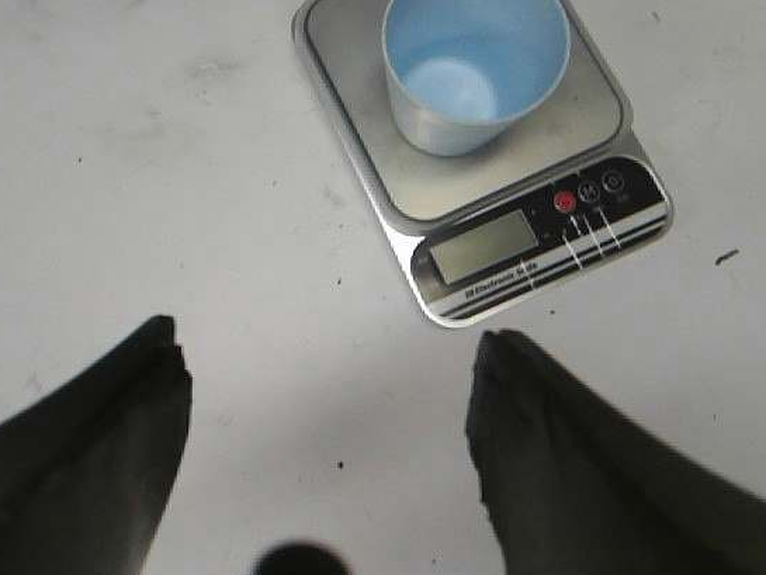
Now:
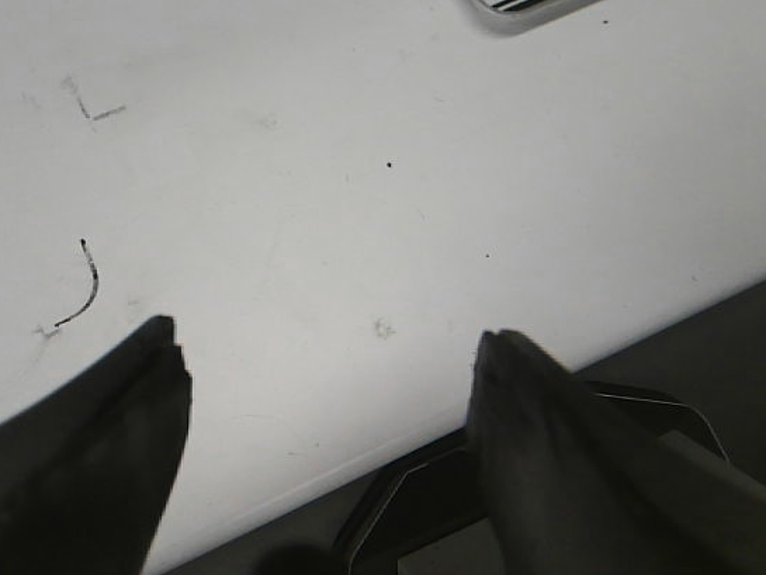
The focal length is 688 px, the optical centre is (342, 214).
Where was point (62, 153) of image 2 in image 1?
hidden
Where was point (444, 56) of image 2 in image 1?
[395, 351]
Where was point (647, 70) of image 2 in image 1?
[591, 367]
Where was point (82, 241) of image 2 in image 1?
hidden
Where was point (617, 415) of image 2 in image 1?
on the gripper
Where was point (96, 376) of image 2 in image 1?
on the gripper
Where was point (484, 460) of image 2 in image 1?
on the gripper
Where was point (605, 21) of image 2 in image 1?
[551, 312]
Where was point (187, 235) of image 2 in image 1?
hidden
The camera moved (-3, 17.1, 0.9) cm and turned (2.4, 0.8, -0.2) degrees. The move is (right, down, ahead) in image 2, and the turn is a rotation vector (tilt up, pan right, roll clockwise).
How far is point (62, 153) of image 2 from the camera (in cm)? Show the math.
Same point in image 1: hidden, so can't triangulate
Depth ≈ 34.1 cm
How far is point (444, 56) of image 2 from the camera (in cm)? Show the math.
Same point in image 1: (395, 351)
Lens distortion: small
With the camera's turn undone = (395, 351) rotated by (-2.4, -0.8, 0.2) degrees = (385, 381)
Disparity in y = 381 - 56 = 325 px
Pixels from centre = 381 - 214 = 167 px
Depth = (focal length · move down - pixels from centre · move ahead) / disparity = (688 · 17.1 - 167 · 0.9) / 325 = (11764.8 - 150.3) / 325 = 11614.5 / 325 = 35.7 cm
